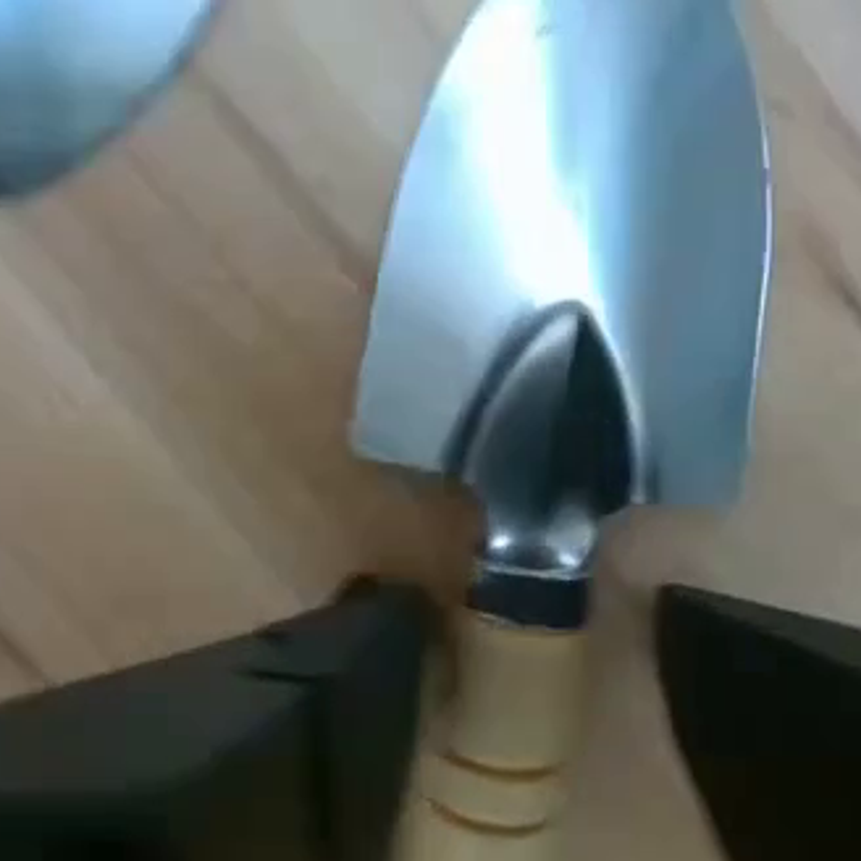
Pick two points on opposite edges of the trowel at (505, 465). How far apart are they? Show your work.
Real size ~ 4.2 cm
Edge pixels: (356, 447), (731, 494)
Apparent size = sqrt((731 - 356)**2 + (494 - 447)**2) = 378 px
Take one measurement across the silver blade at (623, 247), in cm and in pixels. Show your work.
Real size ~ 4.0 cm
Edge pixels: (392, 219), (765, 265)
Apparent size = sqrt((765 - 392)**2 + (265 - 219)**2) = 376 px
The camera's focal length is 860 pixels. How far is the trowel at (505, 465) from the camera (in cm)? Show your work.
Depth = focal length * real size / apparent size = 860 * 4.2 / 378 = 9.6 cm
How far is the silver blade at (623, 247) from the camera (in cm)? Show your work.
Depth = focal length * real size / apparent size = 860 * 4.0 / 376 = 9.1 cm
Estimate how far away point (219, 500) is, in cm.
9.9
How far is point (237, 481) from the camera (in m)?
0.098
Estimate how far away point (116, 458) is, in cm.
9.8
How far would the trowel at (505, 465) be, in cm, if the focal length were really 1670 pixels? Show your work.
Depth = focal length * real size / apparent size = 1670 * 4.2 / 378 = 18.6 cm
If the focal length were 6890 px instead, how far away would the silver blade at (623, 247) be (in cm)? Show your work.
Depth = focal length * real size / apparent size = 6890 * 4.0 / 376 = 73.3 cm
